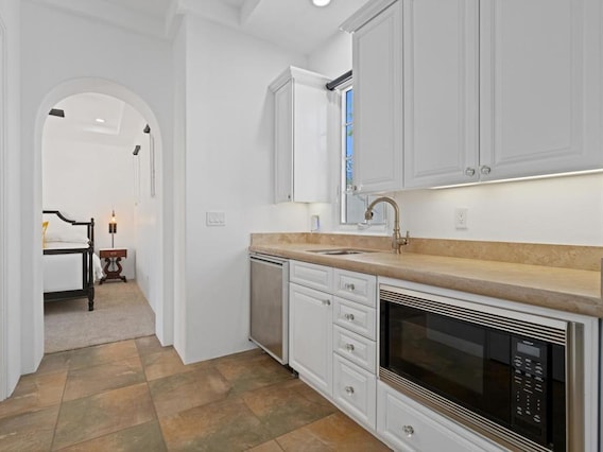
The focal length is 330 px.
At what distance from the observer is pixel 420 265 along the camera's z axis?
5.20ft

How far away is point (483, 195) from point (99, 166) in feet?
23.2

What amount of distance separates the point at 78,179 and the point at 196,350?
548cm

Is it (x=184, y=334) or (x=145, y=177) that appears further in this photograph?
(x=145, y=177)

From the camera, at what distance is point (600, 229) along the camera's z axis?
1405mm

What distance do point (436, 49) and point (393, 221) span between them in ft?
3.52

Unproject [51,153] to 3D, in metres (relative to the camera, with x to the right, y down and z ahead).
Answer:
(-4.82, -1.40, 6.14)

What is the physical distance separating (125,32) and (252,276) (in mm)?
2371

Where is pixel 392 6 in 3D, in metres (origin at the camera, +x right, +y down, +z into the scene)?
(0.51, -1.23, 1.89)

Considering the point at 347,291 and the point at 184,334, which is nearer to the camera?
the point at 347,291

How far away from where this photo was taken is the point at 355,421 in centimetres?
190

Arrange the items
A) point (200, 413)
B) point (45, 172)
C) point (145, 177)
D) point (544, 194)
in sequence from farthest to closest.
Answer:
point (45, 172) → point (145, 177) → point (200, 413) → point (544, 194)

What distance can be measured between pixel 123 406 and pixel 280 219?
72.7 inches

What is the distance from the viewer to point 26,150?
2.37 m

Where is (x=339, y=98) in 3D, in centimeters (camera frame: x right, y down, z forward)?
(33, -112, 292)

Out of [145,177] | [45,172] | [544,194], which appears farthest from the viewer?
[45,172]

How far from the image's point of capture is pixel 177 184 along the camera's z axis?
2837mm

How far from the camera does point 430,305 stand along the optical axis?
1424 millimetres

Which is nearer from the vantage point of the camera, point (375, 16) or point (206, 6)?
point (375, 16)

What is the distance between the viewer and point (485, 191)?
5.93ft

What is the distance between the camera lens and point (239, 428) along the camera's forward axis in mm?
1820

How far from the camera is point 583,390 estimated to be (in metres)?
0.98

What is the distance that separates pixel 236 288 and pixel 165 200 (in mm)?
1056
